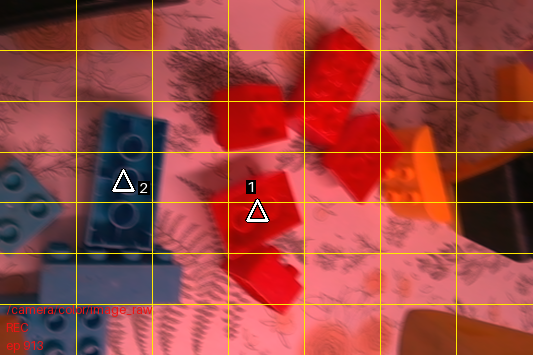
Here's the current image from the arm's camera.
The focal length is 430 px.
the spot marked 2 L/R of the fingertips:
left
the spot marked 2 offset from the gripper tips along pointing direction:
0.116 m
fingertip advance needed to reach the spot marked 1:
0.128 m
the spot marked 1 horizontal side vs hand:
right
